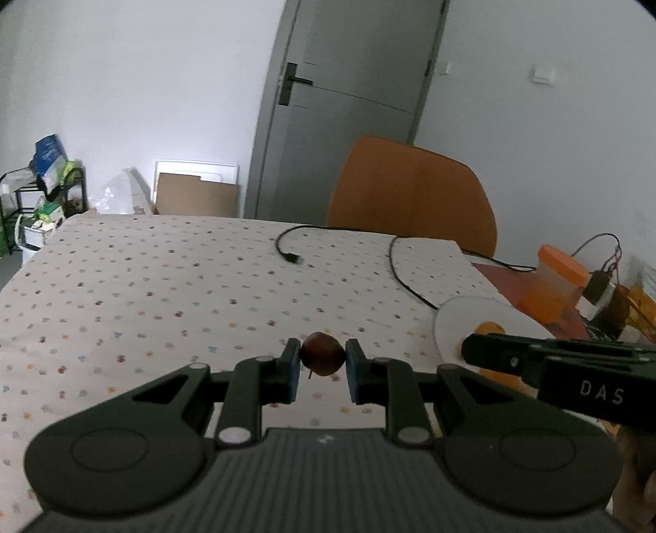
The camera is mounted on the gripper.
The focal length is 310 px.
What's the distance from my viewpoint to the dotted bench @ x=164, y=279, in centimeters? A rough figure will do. 31cm
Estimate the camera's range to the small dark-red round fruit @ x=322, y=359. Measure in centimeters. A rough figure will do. 14cm
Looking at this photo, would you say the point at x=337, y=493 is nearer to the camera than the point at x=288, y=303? yes
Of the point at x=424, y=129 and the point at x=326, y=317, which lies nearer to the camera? the point at x=326, y=317
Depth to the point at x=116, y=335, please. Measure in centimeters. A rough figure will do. 22cm
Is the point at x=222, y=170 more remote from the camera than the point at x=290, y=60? yes
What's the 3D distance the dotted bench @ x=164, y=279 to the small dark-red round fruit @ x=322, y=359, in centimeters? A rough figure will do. 24cm
